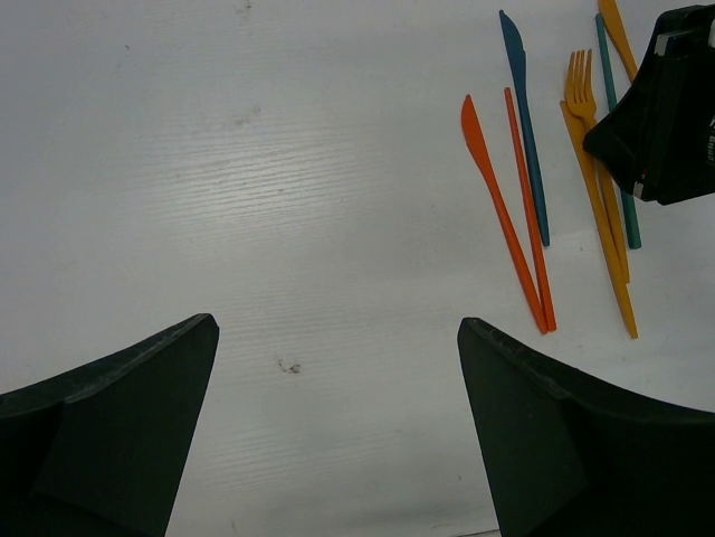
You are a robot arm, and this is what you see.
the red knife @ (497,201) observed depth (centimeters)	32
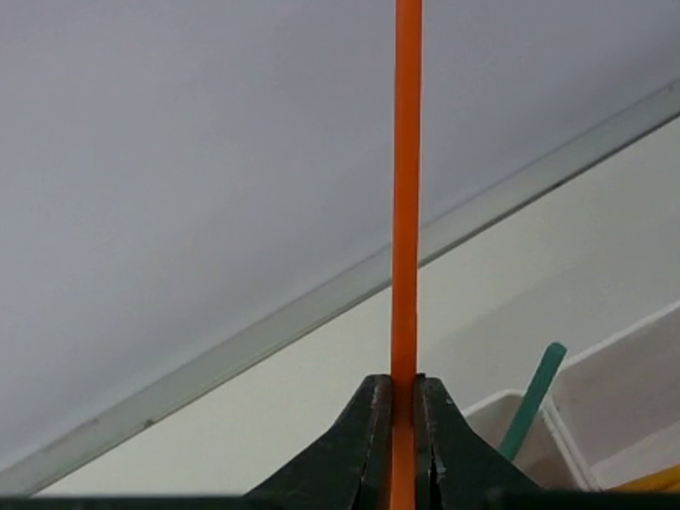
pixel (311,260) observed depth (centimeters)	39
